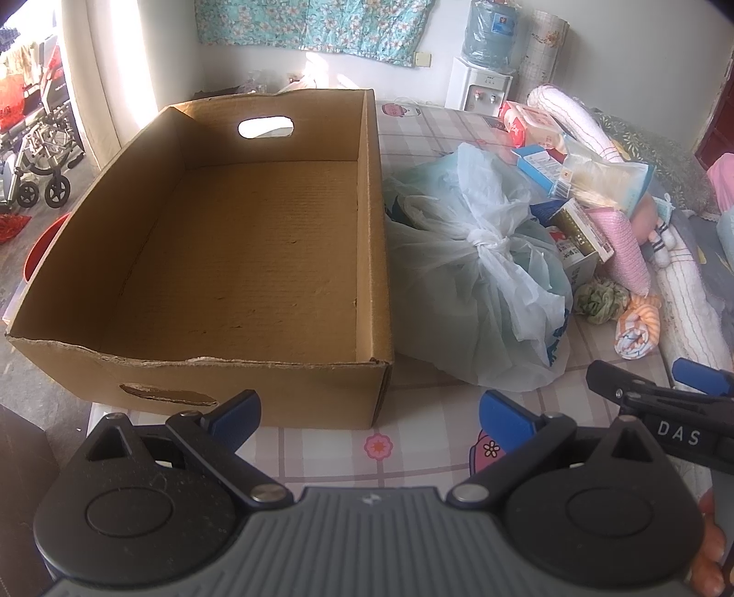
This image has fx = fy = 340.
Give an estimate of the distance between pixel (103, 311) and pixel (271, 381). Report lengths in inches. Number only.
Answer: 10
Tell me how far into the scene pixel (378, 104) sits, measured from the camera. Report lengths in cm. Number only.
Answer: 59
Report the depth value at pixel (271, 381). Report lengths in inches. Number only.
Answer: 7
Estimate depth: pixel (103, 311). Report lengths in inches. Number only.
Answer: 11
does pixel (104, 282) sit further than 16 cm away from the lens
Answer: yes
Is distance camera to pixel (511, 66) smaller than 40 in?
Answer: no
